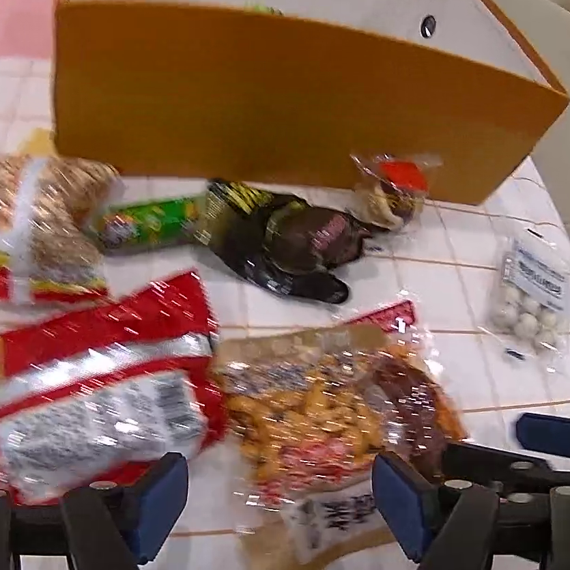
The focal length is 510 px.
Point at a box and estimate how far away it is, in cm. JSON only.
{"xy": [229, 38], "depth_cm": 19.6}
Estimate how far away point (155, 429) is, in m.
0.189
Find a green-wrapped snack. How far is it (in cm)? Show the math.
Pixel: (160, 223)
Endpoints: (143, 202), (150, 249)
Apparent size = sqrt((150 - 143)**2 + (249 - 202)**2) = 48 px
Real size ~ 2.3 cm
Distance = focal length * real size / apparent size = 510 * 2.3 / 48 = 24.4 cm
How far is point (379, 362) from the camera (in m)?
0.240
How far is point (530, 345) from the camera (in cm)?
29.9
